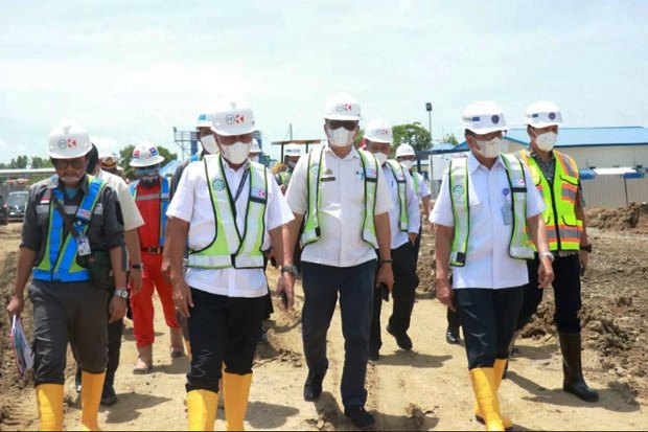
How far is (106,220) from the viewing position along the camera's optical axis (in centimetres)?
541

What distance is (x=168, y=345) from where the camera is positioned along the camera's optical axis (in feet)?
30.0

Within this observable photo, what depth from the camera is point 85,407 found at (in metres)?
5.52

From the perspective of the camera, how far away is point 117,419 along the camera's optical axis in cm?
621

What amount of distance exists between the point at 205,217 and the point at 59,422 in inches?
62.7

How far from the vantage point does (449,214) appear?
5785 millimetres

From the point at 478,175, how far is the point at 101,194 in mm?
2695

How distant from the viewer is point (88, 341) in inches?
211

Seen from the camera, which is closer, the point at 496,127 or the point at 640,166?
the point at 496,127

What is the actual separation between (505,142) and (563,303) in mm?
1569

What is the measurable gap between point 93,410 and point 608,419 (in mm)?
3860

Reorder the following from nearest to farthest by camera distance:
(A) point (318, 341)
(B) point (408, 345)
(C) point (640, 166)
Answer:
(A) point (318, 341) → (B) point (408, 345) → (C) point (640, 166)

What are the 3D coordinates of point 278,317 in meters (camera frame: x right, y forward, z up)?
(-0.63, 10.78, -1.41)

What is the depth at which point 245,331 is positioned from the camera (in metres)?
5.16

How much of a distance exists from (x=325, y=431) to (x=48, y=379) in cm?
202

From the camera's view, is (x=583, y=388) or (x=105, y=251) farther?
(x=583, y=388)

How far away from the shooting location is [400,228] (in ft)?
26.7

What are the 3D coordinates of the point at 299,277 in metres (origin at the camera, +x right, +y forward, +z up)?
(-0.46, 14.57, -1.16)

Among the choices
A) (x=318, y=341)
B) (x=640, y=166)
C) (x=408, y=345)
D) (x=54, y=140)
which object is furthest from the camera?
(x=640, y=166)

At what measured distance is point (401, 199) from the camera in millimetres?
8234

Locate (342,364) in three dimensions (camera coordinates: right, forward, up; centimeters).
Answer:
(19, 788, -150)

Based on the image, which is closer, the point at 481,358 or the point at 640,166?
the point at 481,358

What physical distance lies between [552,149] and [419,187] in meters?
3.46
